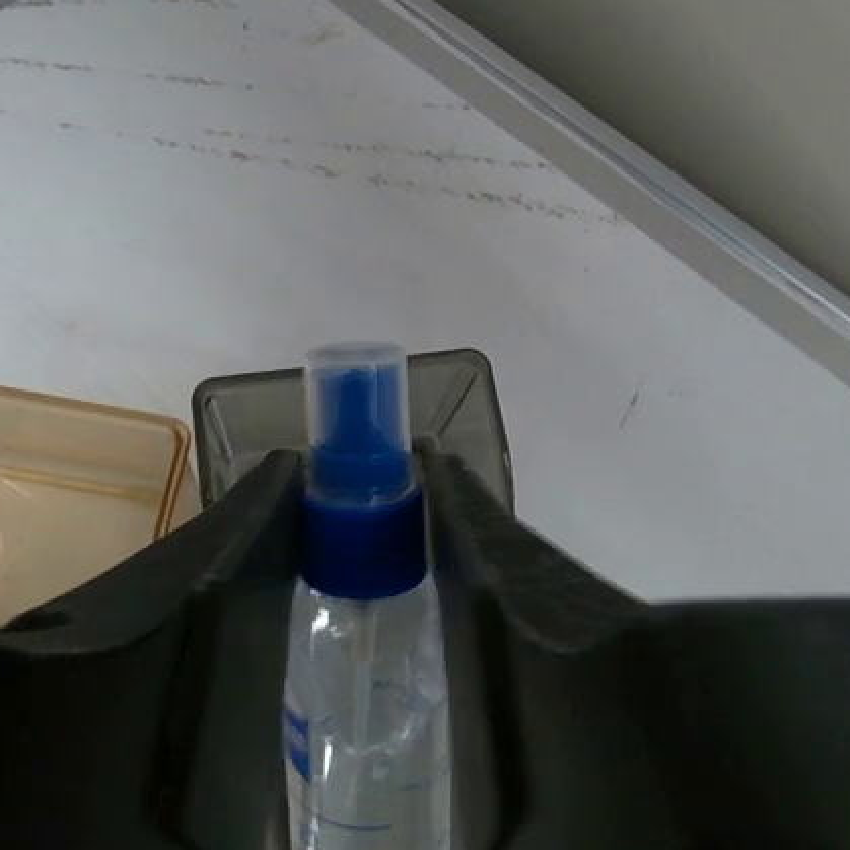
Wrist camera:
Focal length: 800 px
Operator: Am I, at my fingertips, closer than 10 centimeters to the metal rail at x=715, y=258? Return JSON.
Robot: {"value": false}
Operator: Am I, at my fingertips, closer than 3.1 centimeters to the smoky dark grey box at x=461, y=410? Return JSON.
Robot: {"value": false}
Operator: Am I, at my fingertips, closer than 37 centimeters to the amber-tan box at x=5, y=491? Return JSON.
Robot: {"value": true}
